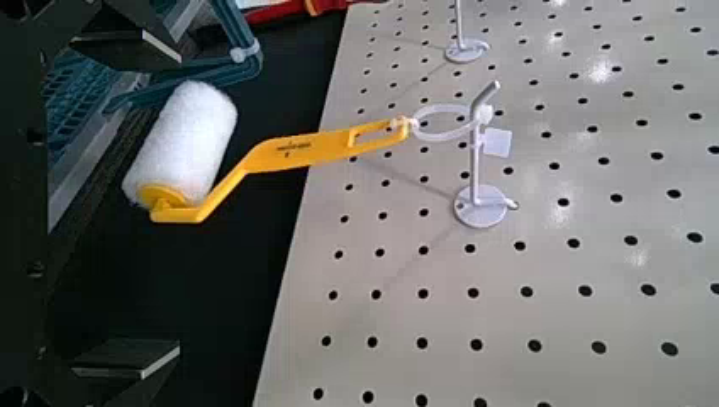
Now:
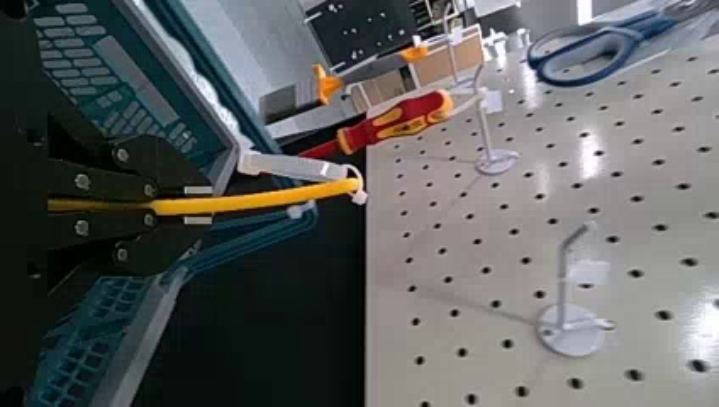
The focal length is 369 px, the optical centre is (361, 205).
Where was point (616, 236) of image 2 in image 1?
[550, 132]
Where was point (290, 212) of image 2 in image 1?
[233, 54]
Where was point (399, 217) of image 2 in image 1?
[358, 95]
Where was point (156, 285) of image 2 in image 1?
[100, 113]
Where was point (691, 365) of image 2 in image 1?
[568, 242]
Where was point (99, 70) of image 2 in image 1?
out of view
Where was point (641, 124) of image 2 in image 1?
[617, 30]
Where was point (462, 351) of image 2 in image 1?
[383, 215]
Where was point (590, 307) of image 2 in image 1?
[504, 189]
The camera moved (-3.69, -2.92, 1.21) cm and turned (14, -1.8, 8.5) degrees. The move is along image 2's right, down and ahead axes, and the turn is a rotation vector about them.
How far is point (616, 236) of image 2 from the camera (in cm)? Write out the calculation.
Same point in image 1: (550, 132)
Lens distortion: small
With the camera's turn undone = (550, 132) rotated by (-14, 1.8, -8.5) degrees = (553, 195)
Shift in x = 553 − 616 = -63 px
Pixels from centre = 553 − 361 = 192 px
Depth = (focal length × move right − pixels from centre × move ahead) / shift = (369 × (-3.69) − 192 × 1.21) / (-63) = (-1361.61 − 232.32) / (-63) = -1593.93 / (-63) = 25.3 cm
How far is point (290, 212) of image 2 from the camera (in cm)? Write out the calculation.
Same point in image 1: (233, 54)
Lens distortion: small
With the camera's turn undone = (233, 54) rotated by (-14, 1.8, -8.5) degrees = (240, 170)
Shift in x = 240 − 290 = -50 px
Pixels from centre = 240 − 361 = -121 px
Depth = (focal length × move right − pixels from centre × move ahead) / shift = (369 × (-3.69) − (-121) × 1.21) / (-50) = (-1361.61 − (-146.41)) / (-50) = -1215.2 / (-50) = 24.3 cm
